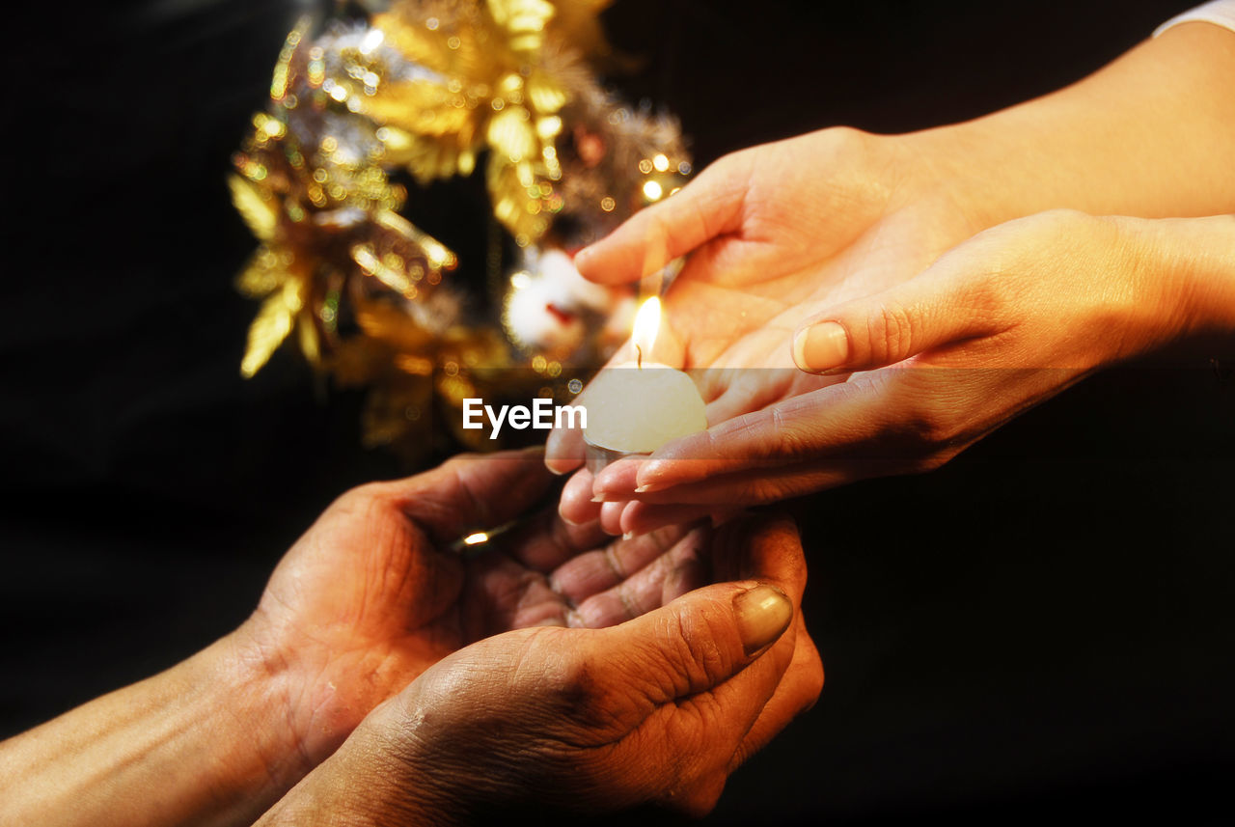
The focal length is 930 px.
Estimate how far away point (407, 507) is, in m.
0.29
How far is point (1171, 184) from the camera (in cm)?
31.8
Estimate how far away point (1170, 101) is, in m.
0.32
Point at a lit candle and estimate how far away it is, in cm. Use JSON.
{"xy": [640, 401], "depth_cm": 24.3}
